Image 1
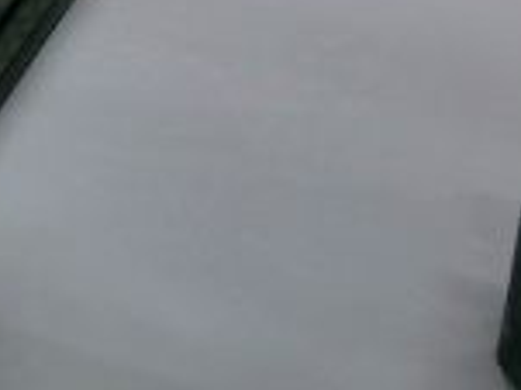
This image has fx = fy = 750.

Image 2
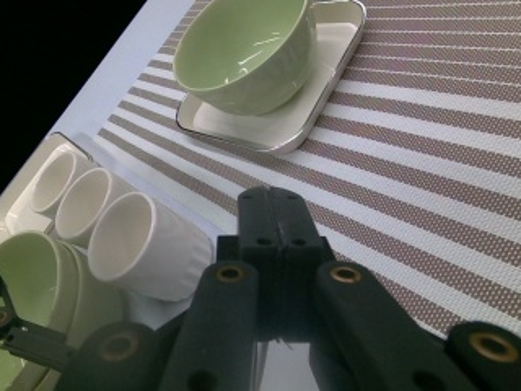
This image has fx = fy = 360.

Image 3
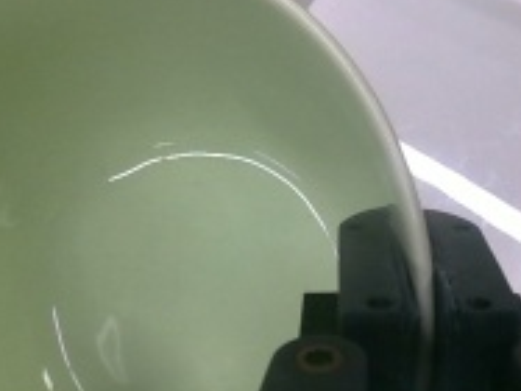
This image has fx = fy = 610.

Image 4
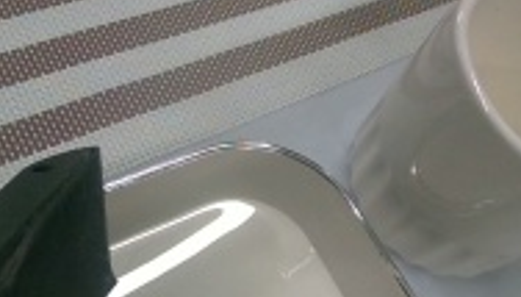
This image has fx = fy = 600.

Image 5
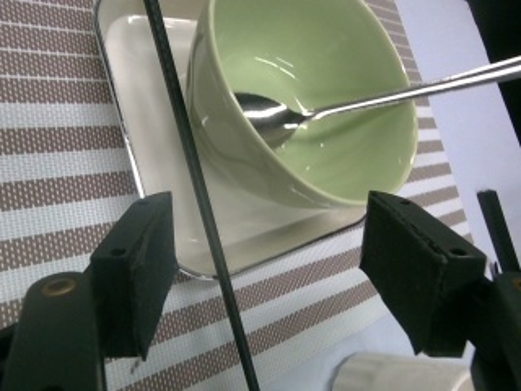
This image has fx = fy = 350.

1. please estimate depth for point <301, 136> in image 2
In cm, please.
roughly 26.2 centimeters
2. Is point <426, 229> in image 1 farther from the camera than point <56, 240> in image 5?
no
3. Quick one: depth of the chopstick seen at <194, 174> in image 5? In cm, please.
roughly 15.6 centimeters
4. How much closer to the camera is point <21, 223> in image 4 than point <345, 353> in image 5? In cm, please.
14.2 centimeters
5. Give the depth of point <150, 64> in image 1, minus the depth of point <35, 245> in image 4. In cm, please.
5.1 centimeters
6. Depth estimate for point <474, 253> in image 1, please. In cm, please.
roughly 11.5 centimeters
